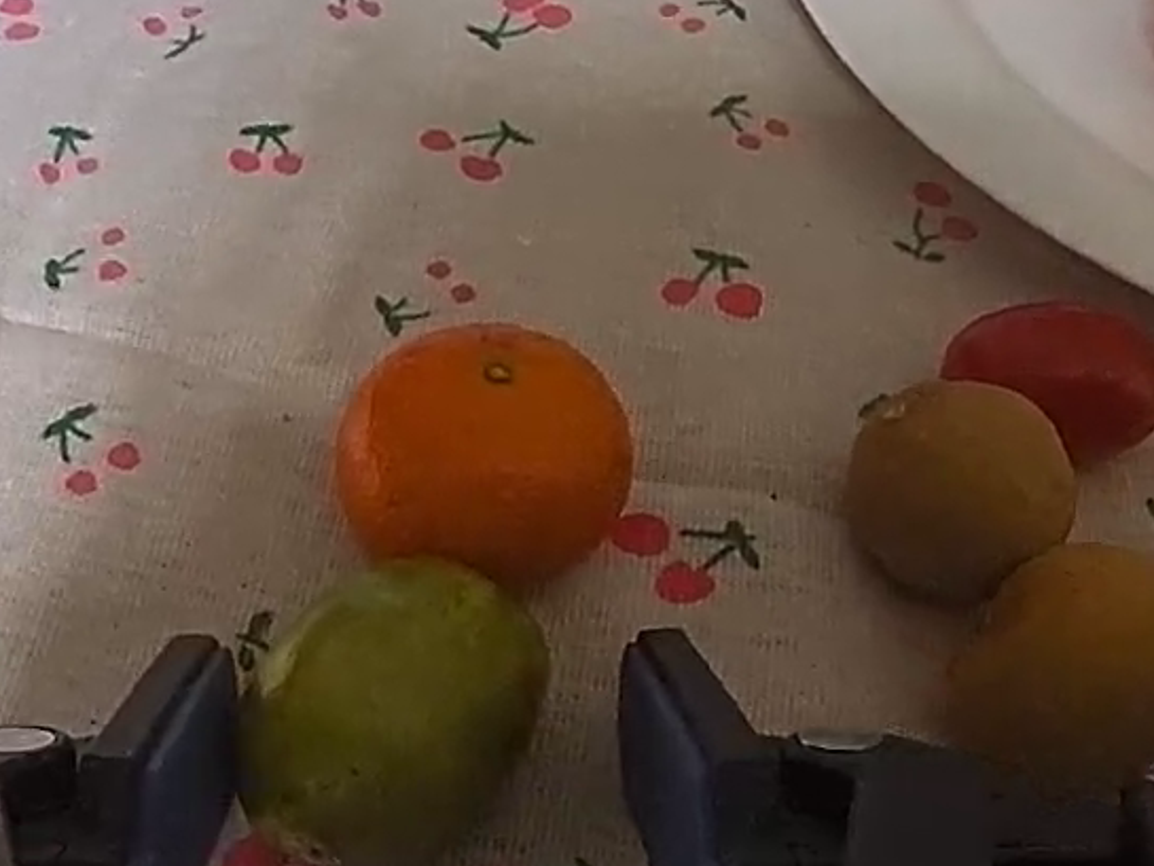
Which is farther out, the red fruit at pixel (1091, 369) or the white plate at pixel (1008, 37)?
the white plate

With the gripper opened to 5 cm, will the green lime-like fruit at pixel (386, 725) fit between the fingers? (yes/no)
yes

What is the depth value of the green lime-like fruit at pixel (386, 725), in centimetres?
14.7 cm

